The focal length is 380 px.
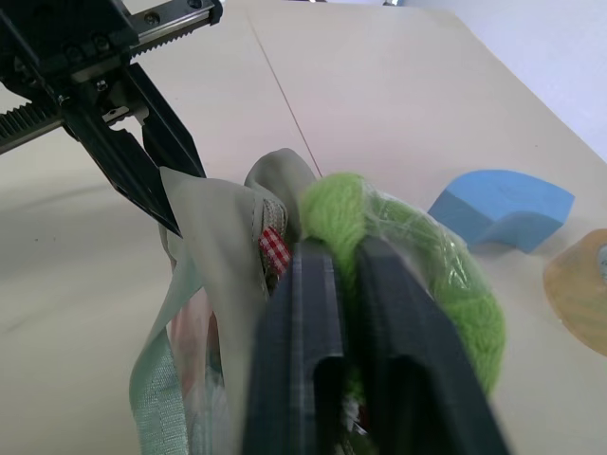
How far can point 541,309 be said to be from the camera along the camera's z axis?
1.032 ft

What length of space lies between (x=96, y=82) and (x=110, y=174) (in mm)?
38

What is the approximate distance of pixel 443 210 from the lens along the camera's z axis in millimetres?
322

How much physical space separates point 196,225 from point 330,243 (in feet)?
0.146

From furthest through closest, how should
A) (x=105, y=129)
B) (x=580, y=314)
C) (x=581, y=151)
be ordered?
(x=581, y=151), (x=580, y=314), (x=105, y=129)

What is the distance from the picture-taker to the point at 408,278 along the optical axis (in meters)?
0.071

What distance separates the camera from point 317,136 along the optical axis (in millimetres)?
400

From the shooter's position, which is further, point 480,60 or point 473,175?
point 480,60

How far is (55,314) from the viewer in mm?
231

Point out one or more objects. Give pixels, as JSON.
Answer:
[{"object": "green plush keychain", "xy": [430, 284]}]

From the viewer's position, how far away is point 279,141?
0.381 meters

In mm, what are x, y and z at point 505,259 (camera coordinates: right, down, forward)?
(187, 29, 338)

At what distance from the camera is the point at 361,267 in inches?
3.00

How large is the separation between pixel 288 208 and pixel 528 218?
0.928 feet

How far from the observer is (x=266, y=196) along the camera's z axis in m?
0.123

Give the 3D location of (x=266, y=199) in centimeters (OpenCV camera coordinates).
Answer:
(-1.0, -0.9, 12.1)

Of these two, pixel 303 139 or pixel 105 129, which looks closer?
pixel 105 129

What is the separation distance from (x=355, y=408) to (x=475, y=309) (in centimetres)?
4.6
